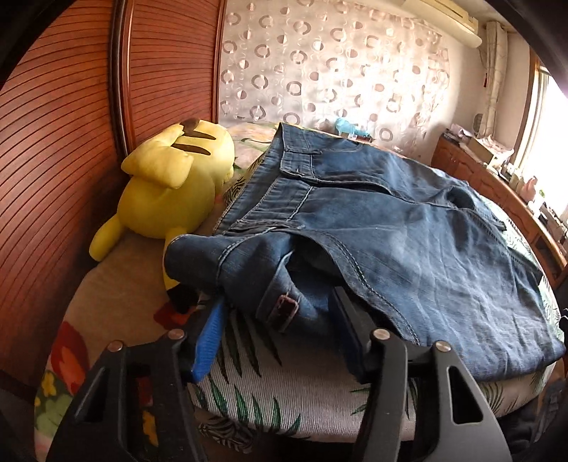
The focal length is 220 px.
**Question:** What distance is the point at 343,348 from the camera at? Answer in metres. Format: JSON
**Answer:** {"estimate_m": 0.084}

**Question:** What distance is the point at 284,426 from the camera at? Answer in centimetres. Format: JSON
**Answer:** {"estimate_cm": 8.6}

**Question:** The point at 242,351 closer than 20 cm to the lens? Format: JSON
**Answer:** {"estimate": true}

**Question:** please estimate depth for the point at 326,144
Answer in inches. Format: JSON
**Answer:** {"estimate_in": 14.4}

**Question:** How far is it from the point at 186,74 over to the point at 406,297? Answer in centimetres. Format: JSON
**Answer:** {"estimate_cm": 98.0}

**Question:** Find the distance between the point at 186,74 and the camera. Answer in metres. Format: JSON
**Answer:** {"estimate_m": 0.641}

